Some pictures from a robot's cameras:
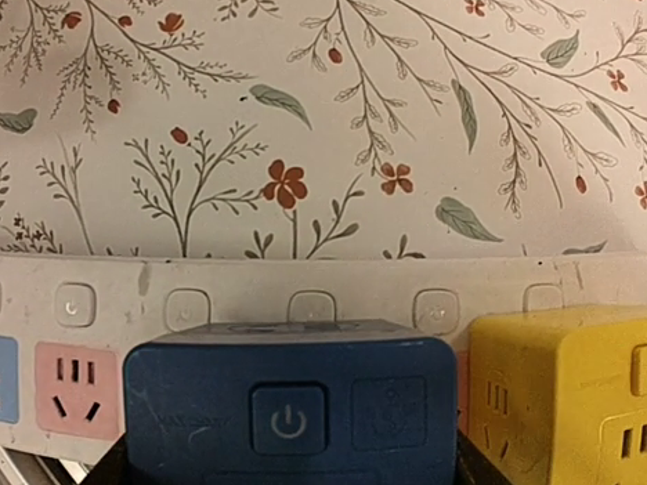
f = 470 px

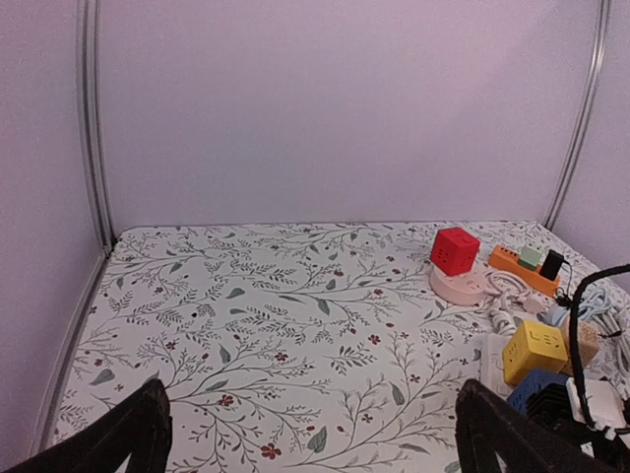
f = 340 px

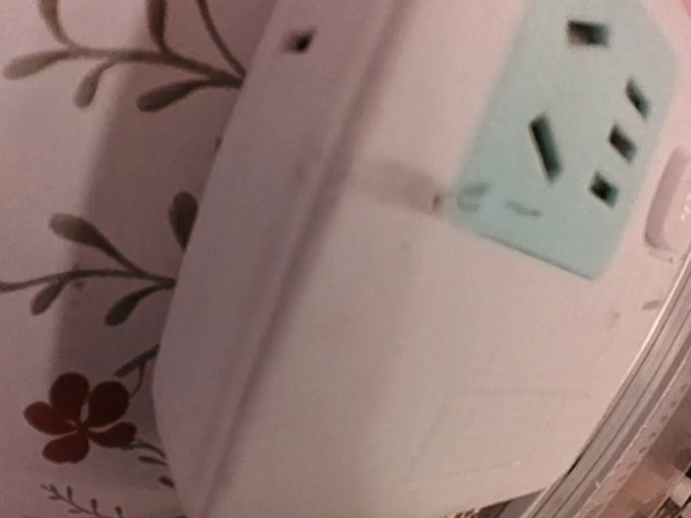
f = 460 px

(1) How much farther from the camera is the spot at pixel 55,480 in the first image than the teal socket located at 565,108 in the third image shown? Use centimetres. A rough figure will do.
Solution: 13
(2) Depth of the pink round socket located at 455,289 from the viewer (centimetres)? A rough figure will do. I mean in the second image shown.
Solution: 50
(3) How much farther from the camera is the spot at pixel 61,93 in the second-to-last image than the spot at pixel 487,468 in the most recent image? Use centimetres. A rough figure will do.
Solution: 31
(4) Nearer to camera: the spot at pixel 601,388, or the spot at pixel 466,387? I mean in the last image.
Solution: spot at pixel 466,387
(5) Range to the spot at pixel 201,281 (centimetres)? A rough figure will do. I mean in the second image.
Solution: 49
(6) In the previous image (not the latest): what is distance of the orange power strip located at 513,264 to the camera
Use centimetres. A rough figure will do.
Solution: 58
